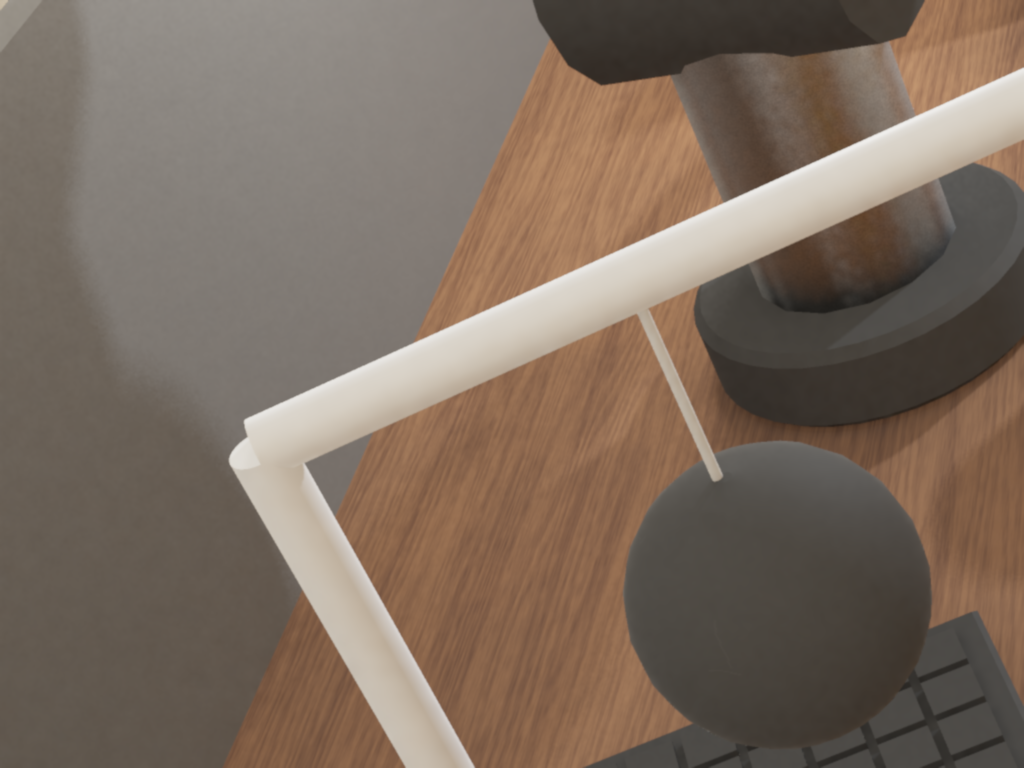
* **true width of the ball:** 6 cm.
